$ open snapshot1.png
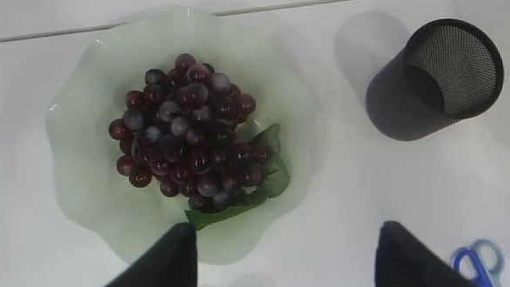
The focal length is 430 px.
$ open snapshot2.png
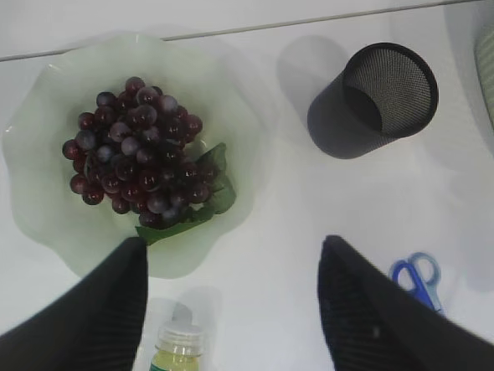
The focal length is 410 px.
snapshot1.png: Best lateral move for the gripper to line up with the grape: left.
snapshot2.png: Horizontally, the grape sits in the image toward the left.
